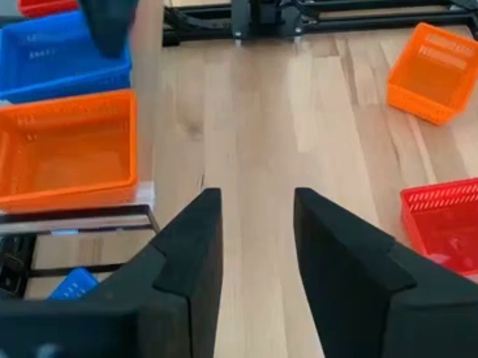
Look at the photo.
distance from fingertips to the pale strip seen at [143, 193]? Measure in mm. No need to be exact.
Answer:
349
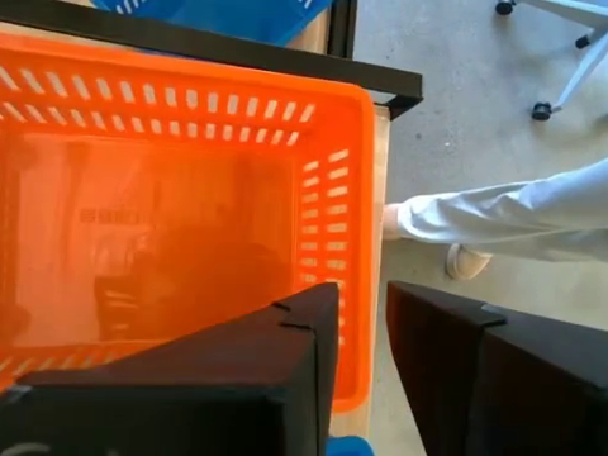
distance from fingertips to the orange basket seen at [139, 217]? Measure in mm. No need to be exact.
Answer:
123
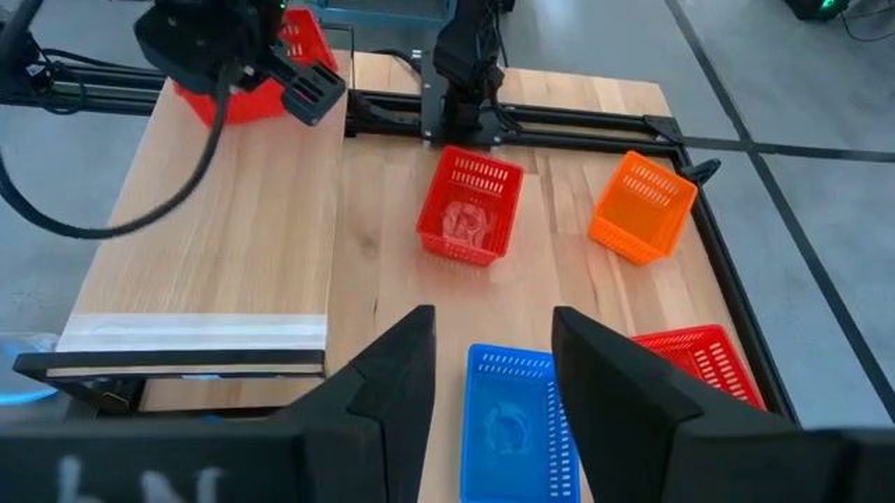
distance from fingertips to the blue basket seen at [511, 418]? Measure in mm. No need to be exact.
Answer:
435
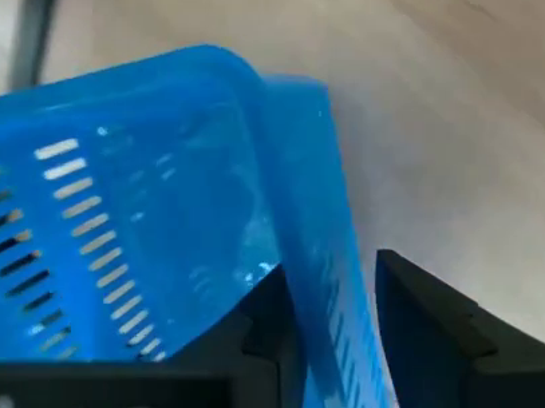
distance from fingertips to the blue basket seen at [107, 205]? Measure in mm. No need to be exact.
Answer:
87
